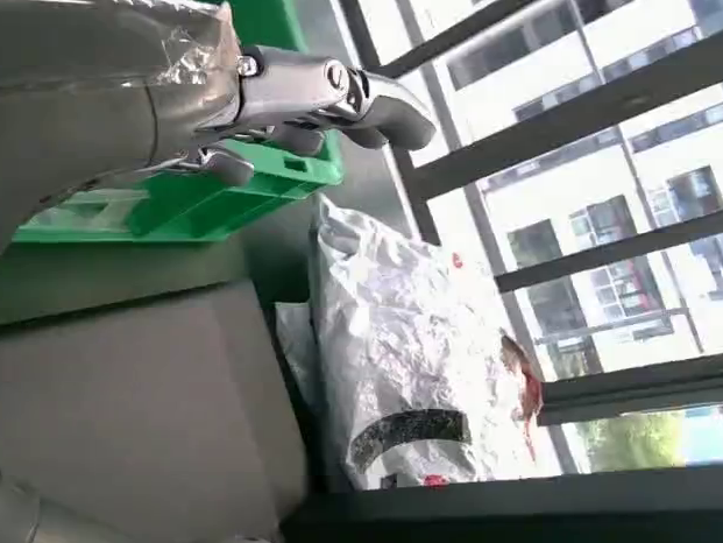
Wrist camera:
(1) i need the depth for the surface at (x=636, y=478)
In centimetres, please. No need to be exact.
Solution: 22
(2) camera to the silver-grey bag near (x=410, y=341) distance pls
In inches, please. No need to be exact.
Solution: 15
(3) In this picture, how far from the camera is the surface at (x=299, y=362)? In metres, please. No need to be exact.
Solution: 0.36
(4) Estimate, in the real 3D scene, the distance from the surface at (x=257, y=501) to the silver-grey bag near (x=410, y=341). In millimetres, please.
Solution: 157
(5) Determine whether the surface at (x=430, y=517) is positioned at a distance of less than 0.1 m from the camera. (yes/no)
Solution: no
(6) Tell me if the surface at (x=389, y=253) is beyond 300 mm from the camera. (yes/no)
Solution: yes
